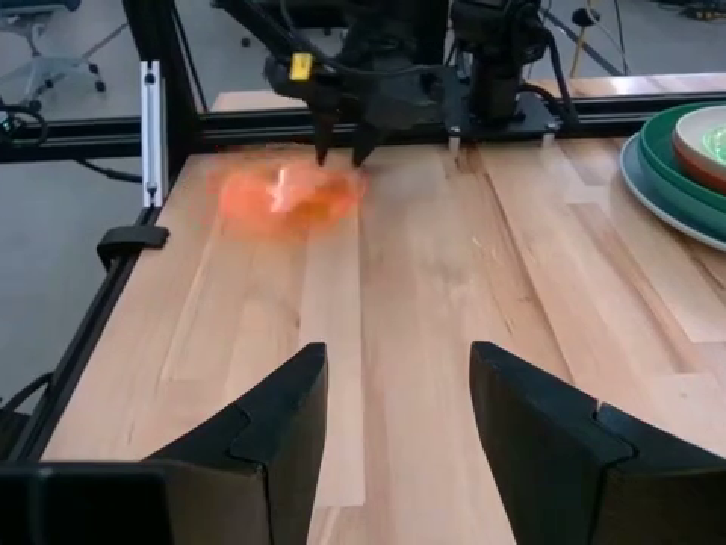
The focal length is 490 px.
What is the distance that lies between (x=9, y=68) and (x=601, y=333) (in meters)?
3.338

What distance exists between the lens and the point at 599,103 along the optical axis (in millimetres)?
583

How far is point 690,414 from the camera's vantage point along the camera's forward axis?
0.294m

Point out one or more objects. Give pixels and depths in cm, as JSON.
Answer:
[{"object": "orange plate", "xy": [276, 194], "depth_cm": 48.8}]

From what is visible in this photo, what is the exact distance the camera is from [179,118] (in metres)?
0.527

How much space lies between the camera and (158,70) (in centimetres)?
49.1

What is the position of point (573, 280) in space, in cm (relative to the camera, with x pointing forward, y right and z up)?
(38.5, 16.5, -0.7)

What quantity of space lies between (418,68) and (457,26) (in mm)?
106

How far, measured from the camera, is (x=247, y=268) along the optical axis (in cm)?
40.9

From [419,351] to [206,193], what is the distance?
0.286m

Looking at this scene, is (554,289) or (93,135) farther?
(93,135)

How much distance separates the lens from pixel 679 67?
2.731 meters

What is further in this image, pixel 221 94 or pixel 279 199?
pixel 221 94

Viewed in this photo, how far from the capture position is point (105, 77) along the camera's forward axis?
2917 millimetres

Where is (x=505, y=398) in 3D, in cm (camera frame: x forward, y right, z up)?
(8.8, 2.6, -2.3)

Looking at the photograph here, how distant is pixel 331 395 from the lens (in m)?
0.313

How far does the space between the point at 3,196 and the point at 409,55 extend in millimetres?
2230

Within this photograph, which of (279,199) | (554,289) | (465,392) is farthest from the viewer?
(279,199)
